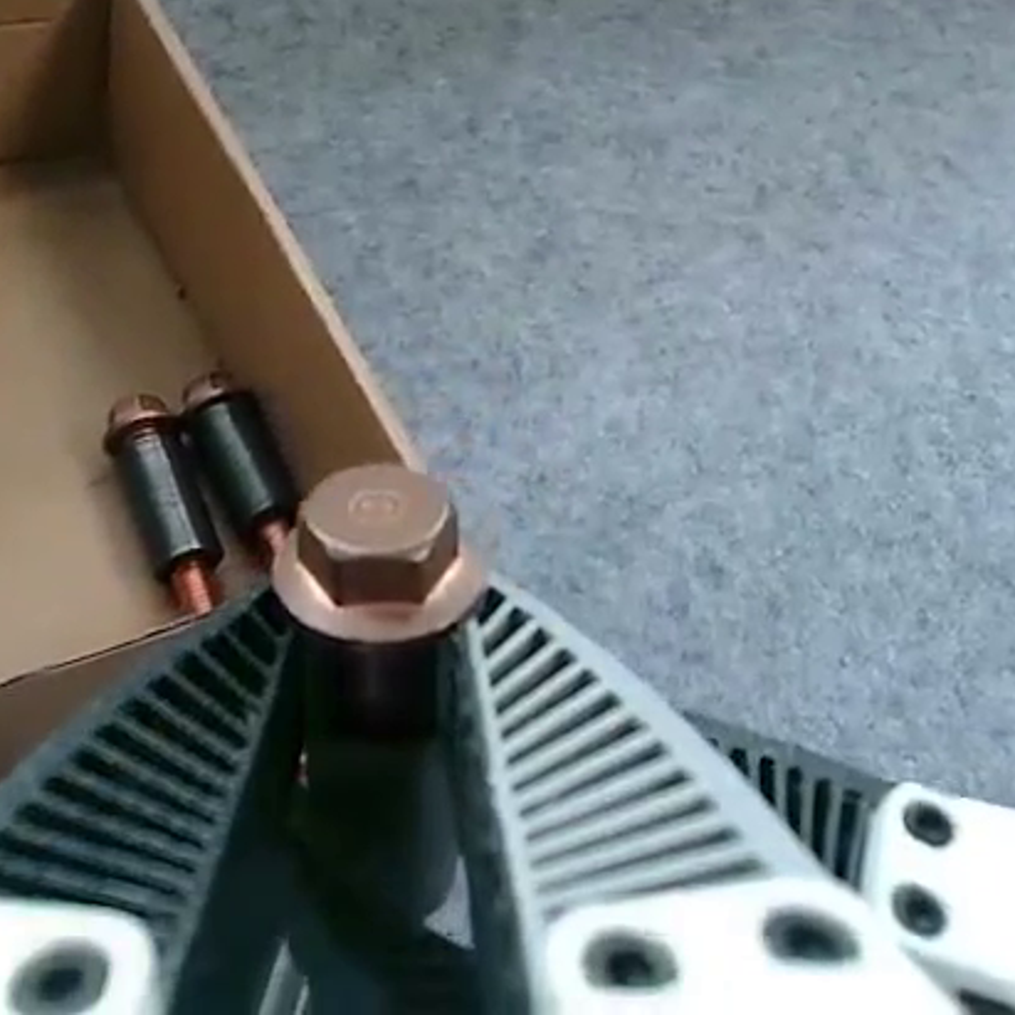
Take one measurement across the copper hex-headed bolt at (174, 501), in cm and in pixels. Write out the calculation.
Physical span ~ 1.6 cm
Edges: (134, 517), (199, 492)
Span in the image = sqrt((199 - 134)**2 + (517 - 492)**2) = 70 px
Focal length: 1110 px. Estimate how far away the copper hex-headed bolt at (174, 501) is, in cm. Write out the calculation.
Distance from the camera = focal length * physical span / span in the image = 1110 * 1.6 / 70 = 25.4 cm
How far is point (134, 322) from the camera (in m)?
0.314
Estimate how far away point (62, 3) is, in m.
0.301
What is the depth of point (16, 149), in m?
0.333
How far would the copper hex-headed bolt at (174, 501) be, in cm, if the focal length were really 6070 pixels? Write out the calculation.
Distance from the camera = focal length * physical span / span in the image = 6070 * 1.6 / 70 = 138.7 cm
